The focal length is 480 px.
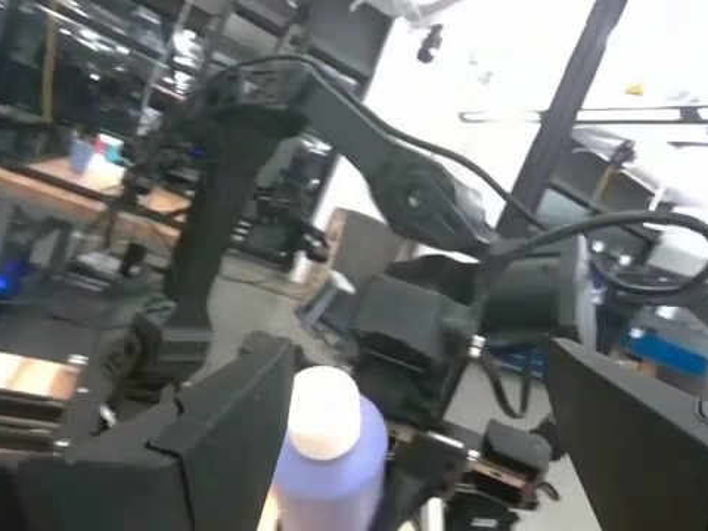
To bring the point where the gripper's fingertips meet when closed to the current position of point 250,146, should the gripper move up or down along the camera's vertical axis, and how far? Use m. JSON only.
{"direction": "up", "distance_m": 0.139}

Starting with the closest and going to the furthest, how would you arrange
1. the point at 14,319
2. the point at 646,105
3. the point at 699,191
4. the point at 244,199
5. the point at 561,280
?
the point at 561,280, the point at 244,199, the point at 14,319, the point at 646,105, the point at 699,191

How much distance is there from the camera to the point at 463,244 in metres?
0.30

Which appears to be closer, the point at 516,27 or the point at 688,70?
the point at 688,70

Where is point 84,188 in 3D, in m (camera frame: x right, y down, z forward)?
(-0.951, -0.274, 1.756)

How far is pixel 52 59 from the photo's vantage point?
385.0 centimetres

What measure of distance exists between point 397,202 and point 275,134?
20.9cm

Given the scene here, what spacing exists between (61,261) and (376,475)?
286.1 cm

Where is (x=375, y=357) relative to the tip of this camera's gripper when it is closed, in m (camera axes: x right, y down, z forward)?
(-0.005, 0.031, 0.156)

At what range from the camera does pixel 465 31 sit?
471.9 centimetres

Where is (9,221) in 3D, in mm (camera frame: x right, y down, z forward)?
(-1102, -139, 1599)

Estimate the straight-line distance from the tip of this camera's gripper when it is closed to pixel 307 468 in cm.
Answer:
9.7

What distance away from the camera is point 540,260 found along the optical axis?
286 mm

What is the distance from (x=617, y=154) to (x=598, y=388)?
4706 mm

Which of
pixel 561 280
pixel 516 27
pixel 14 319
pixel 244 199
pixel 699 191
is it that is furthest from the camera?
pixel 516 27

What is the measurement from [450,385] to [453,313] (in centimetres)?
4.7

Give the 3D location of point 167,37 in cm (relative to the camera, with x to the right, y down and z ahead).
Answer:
(-156.4, -192.0, 413.0)

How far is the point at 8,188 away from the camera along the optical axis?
149.4 cm

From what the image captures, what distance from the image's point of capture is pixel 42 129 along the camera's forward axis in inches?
148.31

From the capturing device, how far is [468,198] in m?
0.33

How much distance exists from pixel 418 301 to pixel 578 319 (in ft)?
0.34

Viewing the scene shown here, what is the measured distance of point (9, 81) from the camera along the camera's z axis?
3786mm

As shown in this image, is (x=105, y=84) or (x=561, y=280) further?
(x=105, y=84)

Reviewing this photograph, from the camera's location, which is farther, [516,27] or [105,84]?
[516,27]

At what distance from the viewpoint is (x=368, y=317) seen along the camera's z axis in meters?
0.24

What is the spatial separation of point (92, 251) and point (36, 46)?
77.20 inches

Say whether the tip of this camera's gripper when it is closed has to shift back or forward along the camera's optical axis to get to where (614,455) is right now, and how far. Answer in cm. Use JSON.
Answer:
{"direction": "back", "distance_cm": 3.0}
